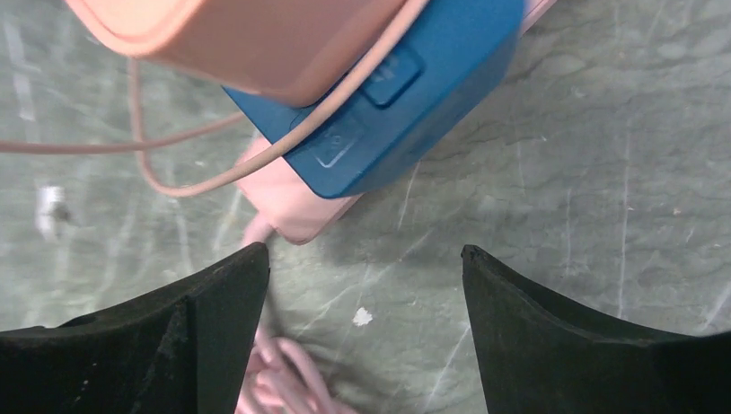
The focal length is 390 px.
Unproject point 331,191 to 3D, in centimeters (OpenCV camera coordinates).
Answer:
(-0.7, -0.3, 8.6)

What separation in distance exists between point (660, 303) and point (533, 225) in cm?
6.5

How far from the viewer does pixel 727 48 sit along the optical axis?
0.461 feet

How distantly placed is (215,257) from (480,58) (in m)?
0.168

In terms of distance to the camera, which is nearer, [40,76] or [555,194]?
[555,194]

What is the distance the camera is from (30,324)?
0.758 feet

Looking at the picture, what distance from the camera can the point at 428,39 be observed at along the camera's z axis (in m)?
0.076

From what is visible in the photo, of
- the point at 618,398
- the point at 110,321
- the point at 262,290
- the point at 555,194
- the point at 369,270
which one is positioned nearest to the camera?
the point at 618,398

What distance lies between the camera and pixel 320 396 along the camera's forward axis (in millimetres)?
189

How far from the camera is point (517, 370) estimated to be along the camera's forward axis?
0.088 meters

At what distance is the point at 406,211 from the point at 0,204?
8.70 inches

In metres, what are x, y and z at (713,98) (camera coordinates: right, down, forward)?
(0.135, -0.042, 0.145)

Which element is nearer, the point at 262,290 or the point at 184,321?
the point at 184,321

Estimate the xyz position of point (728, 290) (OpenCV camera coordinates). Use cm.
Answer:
(15.3, 3.5, 15.8)

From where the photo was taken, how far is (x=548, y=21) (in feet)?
0.492

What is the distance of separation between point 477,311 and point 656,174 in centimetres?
10.0

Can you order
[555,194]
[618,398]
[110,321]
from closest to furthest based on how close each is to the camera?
1. [618,398]
2. [110,321]
3. [555,194]

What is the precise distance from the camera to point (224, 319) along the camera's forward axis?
108 millimetres

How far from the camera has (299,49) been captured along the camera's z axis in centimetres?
6.3

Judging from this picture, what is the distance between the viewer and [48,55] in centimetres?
19.3

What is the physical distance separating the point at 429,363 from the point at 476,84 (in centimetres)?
14.5

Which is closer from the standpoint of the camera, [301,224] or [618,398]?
[618,398]

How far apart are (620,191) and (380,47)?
13.6 centimetres
